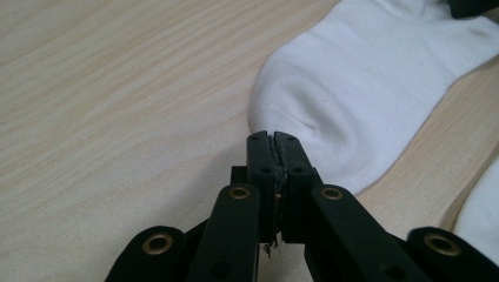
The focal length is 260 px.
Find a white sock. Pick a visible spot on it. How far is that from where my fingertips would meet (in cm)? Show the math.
Where the fingertips would meet: at (271, 158), depth ≈ 11.4 cm
White sock: at (354, 82), depth ≈ 13.8 cm
Forward = object depth - fingertip depth = 13.8 - 11.4 = 2.4 cm
Right of the fingertips ≈ 4.7 cm
Down from the fingertips ≈ -3.9 cm
Straight-line distance = √(forward² + right² + down²) = √(2.4² + 4.7² + (-3.9)²) = 6.6 cm
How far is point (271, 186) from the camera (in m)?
0.07
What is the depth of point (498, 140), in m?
0.13
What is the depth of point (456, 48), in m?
0.16
